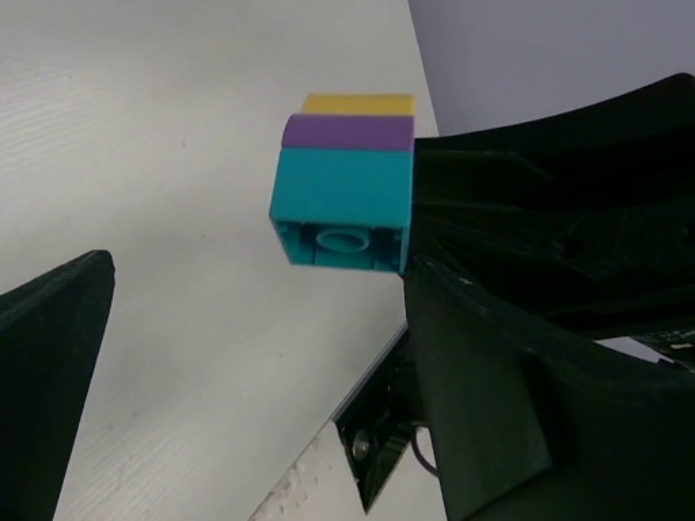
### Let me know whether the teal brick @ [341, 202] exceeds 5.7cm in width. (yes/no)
No.

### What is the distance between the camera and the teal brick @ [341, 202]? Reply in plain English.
Depth: 11.9cm.

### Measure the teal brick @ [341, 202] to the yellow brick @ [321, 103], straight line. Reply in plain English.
4.1cm or so.

